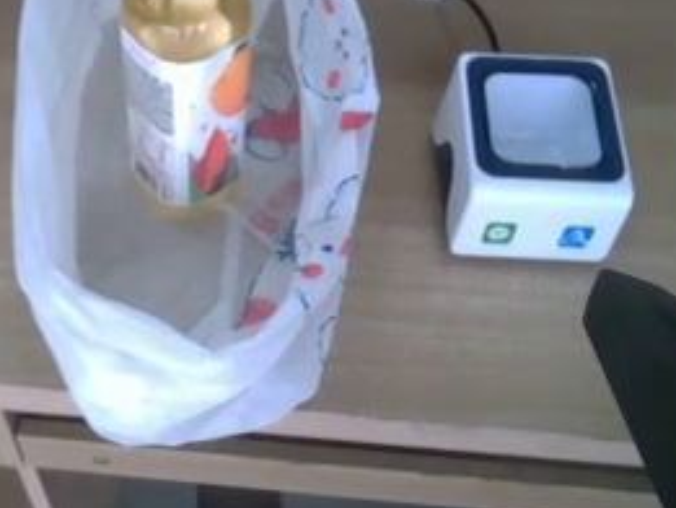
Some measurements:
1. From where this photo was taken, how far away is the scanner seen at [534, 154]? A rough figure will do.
Around 20 in.
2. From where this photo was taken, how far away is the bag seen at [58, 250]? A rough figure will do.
Around 15 in.
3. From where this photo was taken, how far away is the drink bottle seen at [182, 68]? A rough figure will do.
Around 16 in.
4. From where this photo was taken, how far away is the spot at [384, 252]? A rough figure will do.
Around 20 in.
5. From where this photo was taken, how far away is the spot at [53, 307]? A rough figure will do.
Around 14 in.
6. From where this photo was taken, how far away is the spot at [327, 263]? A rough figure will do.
Around 17 in.
